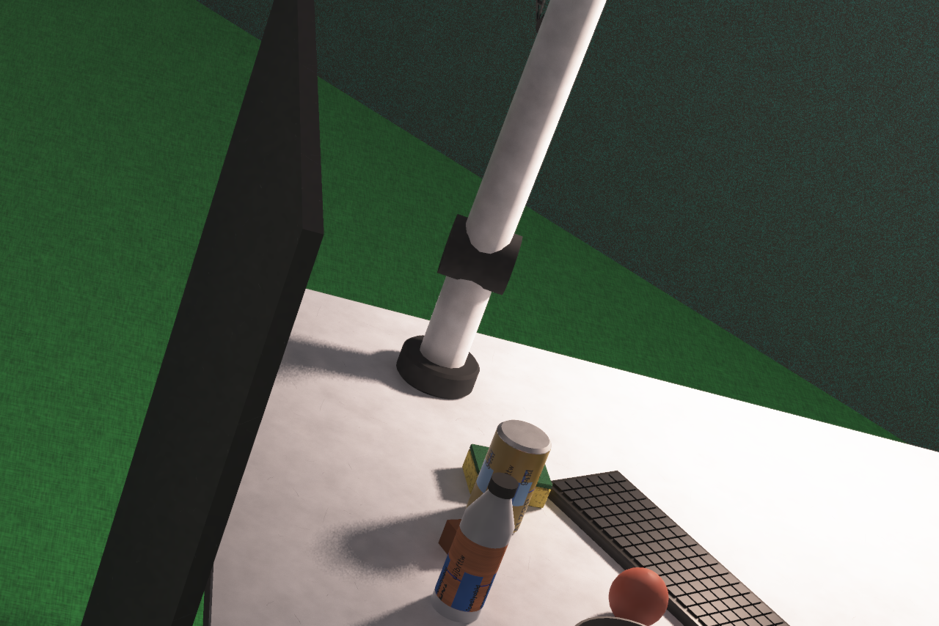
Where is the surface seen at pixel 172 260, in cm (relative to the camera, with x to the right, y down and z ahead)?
(-59.9, -10.6, 453.3)

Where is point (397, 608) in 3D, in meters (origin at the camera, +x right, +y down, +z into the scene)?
(-0.076, 0.314, 2.383)

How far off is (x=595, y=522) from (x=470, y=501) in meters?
0.163

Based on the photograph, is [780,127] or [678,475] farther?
[780,127]

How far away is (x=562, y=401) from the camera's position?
9.594 feet

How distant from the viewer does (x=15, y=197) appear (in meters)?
4.550

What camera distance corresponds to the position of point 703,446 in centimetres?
294.2

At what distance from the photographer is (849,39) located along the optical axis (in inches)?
189.45

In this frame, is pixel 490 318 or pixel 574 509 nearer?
pixel 574 509

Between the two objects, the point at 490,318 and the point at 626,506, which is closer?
the point at 626,506

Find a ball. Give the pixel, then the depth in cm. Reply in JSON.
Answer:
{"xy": [638, 596], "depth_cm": 246.3}

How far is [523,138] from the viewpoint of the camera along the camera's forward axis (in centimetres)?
264.4

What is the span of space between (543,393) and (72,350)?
142.7 centimetres

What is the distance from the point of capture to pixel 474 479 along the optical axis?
263.2cm

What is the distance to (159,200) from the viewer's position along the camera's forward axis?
4.754 metres

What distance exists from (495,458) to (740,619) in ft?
1.104

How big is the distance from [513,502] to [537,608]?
139 mm

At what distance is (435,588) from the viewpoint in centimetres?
240.9
